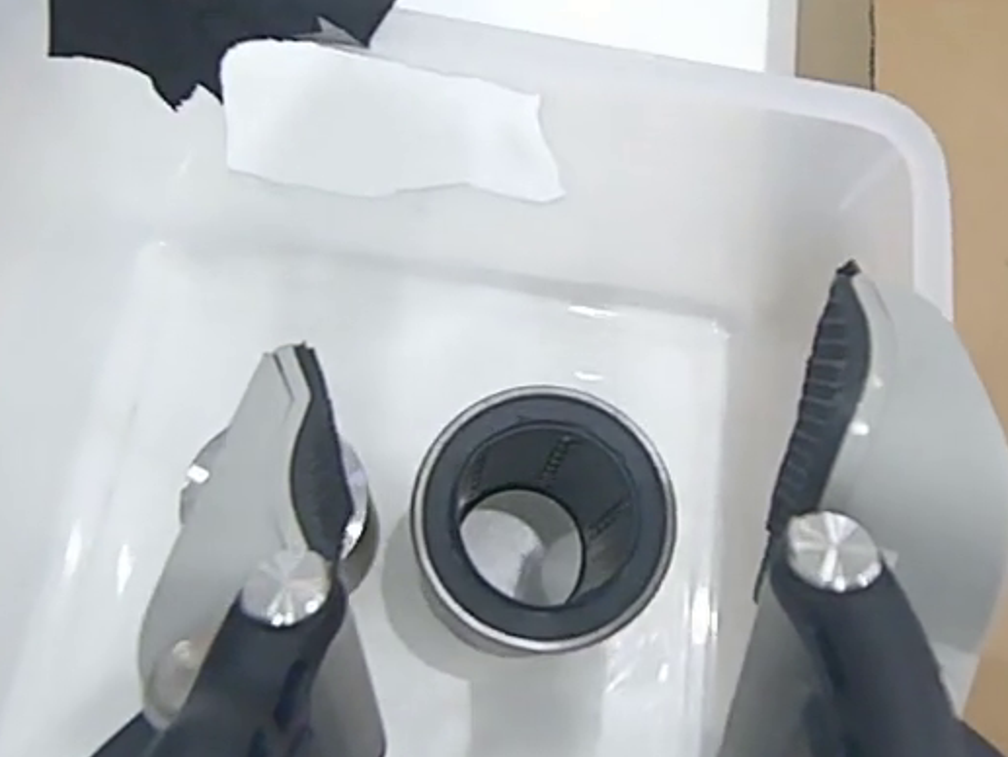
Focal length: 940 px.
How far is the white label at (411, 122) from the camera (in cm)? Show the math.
Actual size ≈ 7.1 cm
Edges: (225, 118), (541, 125)
Size in pixels = √((541 - 225)² + (125 - 118)²) = 316 px
Distance = focal length × actual size / size in pixels = 940 × 7.1 / 316 = 21.1 cm
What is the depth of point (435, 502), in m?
0.18
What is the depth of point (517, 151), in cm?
20.9
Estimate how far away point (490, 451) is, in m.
0.19
